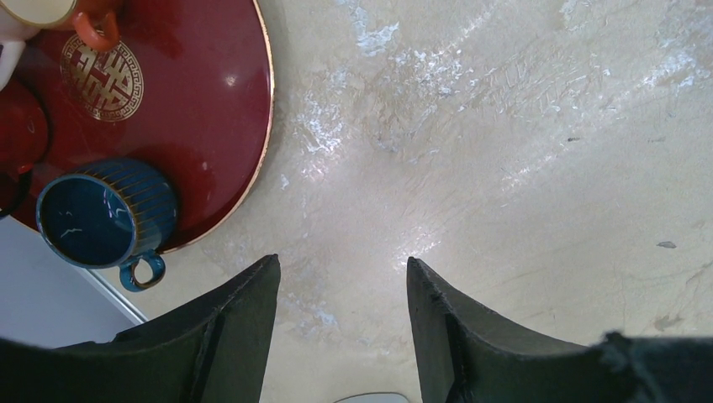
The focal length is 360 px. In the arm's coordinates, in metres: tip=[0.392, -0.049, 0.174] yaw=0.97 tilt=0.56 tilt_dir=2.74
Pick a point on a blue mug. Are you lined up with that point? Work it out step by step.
Blue mug: pixel (104, 214)
Spot straight below the gripper: (375, 178)
Gap right in the picture ≈ -0.231 m
Gap up in the picture ≈ -0.034 m
Picture right, in the arm's axes = (cos(yaw), sin(yaw)) = (cos(0.97), sin(0.97)) = (0.565, 0.825)
Picture up, in the arm's axes = (-sin(yaw), cos(yaw)) = (-0.825, 0.565)
Move = gap right * picture right + gap up * picture up = -0.231 * (0.565, 0.825) + (-0.034) * (-0.825, 0.565) = (-0.102, -0.210) m
Goal = tip + move = (0.392, -0.049) + (-0.102, -0.210) = (0.290, -0.259) m
Distance to move = sqrt((-0.102)^2 + (-0.210)^2) = 0.233 m
Lined up (within 0.02 m)? 0.233 >= 0.02, so no
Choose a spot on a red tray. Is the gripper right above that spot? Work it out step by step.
Red tray: pixel (202, 101)
Spot straight below the gripper: (375, 178)
Gap right in the picture ≈ -0.139 m
Gap up in the picture ≈ 0.061 m
Picture right, in the arm's axes = (cos(yaw), sin(yaw)) = (cos(0.97), sin(0.97)) = (0.565, 0.825)
Picture up, in the arm's axes = (-sin(yaw), cos(yaw)) = (-0.825, 0.565)
Move = gap right * picture right + gap up * picture up = -0.139 * (0.565, 0.825) + 0.061 * (-0.825, 0.565) = (-0.129, -0.080) m
Goal = tip + move = (0.392, -0.049) + (-0.129, -0.080) = (0.263, -0.129) m
Distance to move = sqrt((-0.129)^2 + (-0.080)^2) = 0.152 m
Lined up (within 0.02 m)? 0.152 >= 0.02, so no
